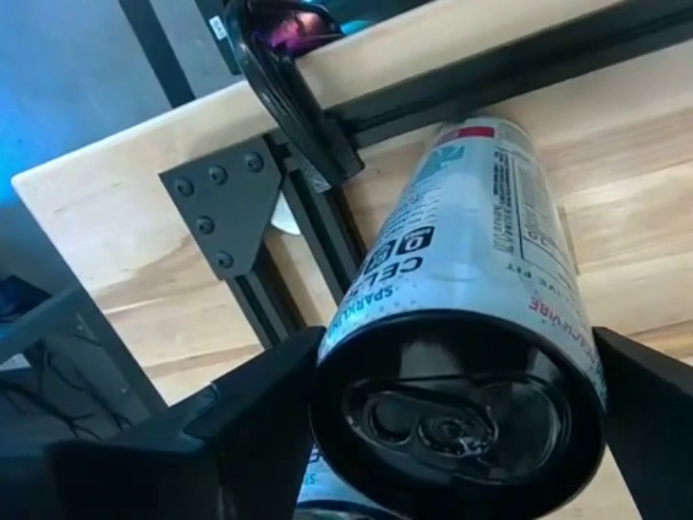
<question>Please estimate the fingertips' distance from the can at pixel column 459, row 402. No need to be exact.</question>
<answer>0.03 metres</answer>
